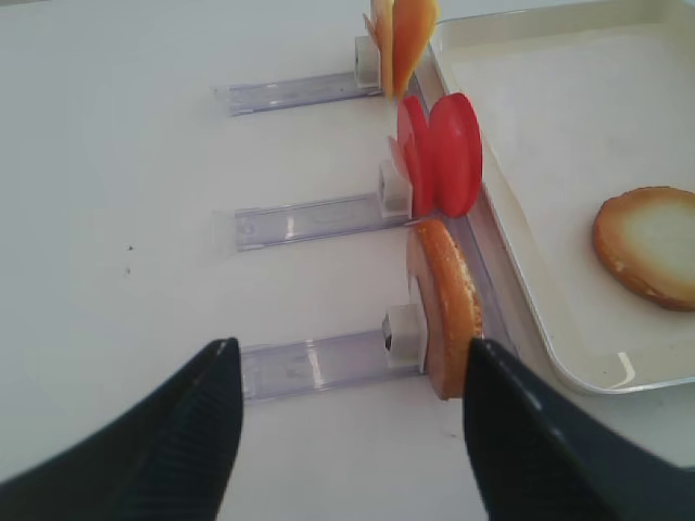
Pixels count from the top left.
Question: I need the approach-axis distance from the fingertips to the tray located at [580, 89]. Report lengths in m. Reply in plain English.
Answer: The tray located at [580, 89] is 0.380 m ahead.

Question: The tray located at [580, 89]: lateral and vertical shift needed to align the TCP in m? Reply in plain English.
Answer: Just 0.206 m right and 0.019 m up.

